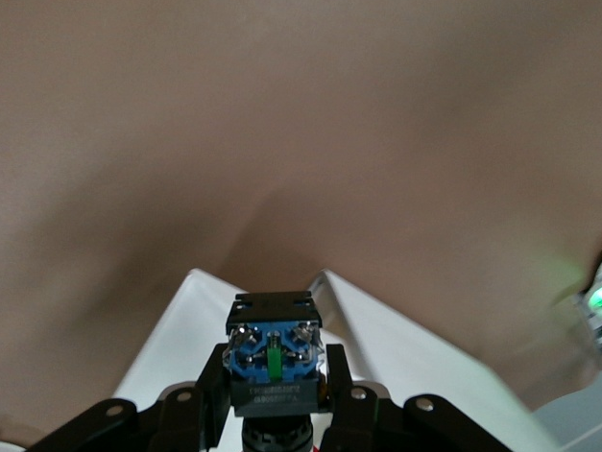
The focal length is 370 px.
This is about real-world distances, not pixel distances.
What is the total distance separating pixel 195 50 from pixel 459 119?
32.3 cm

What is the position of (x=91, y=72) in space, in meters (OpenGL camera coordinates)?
(-0.220, 0.161, -0.389)

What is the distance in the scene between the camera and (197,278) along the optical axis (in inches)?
19.07

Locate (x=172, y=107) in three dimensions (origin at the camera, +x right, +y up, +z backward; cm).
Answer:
(-14.3, 13.2, -41.2)

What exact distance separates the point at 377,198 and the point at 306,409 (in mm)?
382

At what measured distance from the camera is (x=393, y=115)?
0.449 metres

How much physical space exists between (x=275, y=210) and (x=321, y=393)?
0.351 m

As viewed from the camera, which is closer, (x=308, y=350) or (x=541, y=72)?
(x=308, y=350)

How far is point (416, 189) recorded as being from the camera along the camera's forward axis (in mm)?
490

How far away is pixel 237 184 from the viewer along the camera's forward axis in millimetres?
454

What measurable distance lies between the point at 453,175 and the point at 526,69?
151mm

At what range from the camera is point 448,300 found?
0.566 meters

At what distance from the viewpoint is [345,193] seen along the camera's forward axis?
1.567 feet

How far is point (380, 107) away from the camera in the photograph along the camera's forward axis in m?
0.444

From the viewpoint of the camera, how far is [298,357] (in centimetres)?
13.1

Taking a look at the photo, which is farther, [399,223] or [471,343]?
[471,343]

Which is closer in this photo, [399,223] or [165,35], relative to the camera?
[165,35]

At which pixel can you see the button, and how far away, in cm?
[272, 364], 13.0 cm
